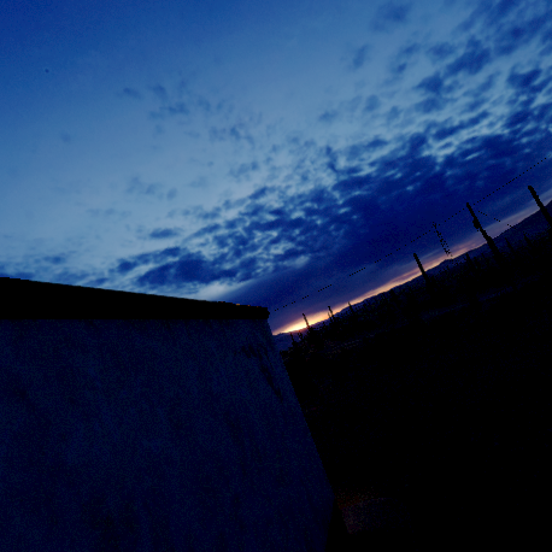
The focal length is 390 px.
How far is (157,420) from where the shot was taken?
3757mm

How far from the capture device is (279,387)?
25.9 feet

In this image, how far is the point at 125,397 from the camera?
3471 mm

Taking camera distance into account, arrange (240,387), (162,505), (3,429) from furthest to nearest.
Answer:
(240,387) > (162,505) > (3,429)

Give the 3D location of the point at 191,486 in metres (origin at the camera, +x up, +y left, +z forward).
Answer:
(-1.98, 0.79, 3.85)

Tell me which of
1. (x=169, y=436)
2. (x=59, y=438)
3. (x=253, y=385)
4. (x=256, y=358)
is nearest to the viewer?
(x=59, y=438)

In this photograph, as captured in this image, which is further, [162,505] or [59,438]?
[162,505]

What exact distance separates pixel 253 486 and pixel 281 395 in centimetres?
278

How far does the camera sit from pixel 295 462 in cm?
702

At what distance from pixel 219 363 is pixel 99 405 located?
2570 millimetres

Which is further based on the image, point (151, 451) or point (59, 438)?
point (151, 451)

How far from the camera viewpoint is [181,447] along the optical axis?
395cm

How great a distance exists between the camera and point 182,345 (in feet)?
15.8

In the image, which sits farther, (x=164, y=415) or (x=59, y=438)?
(x=164, y=415)

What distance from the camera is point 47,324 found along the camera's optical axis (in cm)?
297

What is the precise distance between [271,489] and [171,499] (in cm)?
245

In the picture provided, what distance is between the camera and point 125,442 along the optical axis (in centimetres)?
326

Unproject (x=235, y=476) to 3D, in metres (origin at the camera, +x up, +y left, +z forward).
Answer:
(-2.35, 0.46, 4.74)

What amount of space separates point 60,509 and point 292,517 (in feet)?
13.9

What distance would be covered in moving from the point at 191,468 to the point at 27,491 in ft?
5.98

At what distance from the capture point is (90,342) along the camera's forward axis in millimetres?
3323

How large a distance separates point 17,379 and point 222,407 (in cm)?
293

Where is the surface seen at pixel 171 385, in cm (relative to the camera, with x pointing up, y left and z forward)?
(-115, 109, 422)
